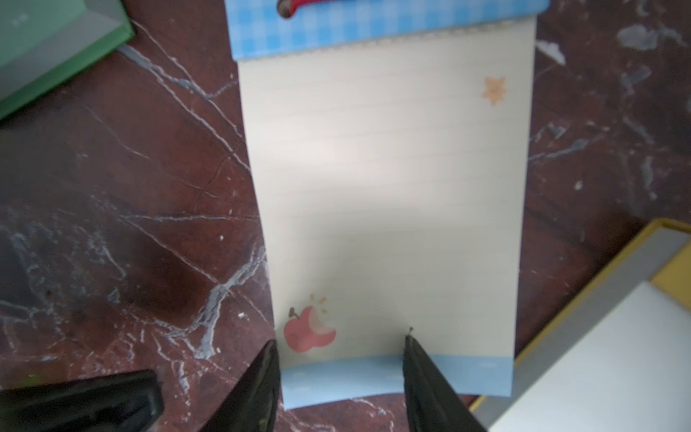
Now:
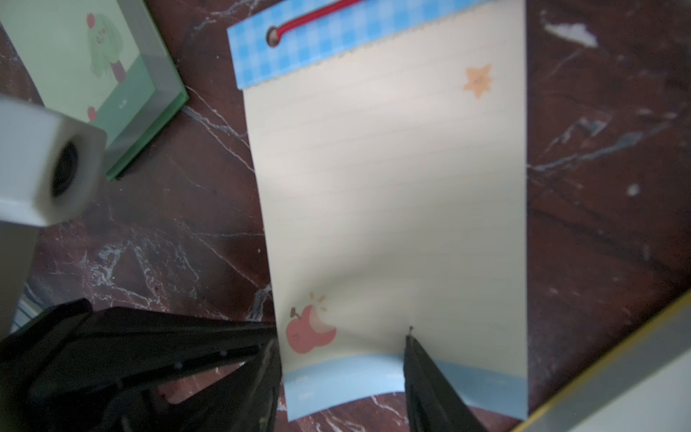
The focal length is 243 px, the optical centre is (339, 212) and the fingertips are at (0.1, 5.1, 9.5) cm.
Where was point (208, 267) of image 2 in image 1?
[143, 260]
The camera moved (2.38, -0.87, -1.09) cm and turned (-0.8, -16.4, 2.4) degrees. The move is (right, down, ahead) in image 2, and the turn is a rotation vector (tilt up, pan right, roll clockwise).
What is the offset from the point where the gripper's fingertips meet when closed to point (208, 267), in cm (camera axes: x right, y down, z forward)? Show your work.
In image 1: (143, 260)
Lens distortion: small
With the camera's turn undone = (143, 260) rotated by (0.8, 16.4, -2.4) degrees = (240, 255)
Shift in x = 240 − 208 = 32 px
Pixels from centre = 240 − 339 = -99 px
Depth = (focal length × move right − pixels from centre × move ahead) ÷ shift = (243 × 2.38 − (-99) × (-1.09)) ÷ 32 = (578.34 − 107.91) ÷ 32 = 470.43 ÷ 32 = 14.7 cm
Right of the camera ≈ -7.9 cm
Down from the camera ≈ 3.1 cm
From the fingertips = (right, down, depth) − fingertips = (-7.9, 3.1, 14.7) − (0.1, 5.1, 9.5) = (-8.0, -2.0, 5.2) cm
Would the fingertips close on that exact spot? no
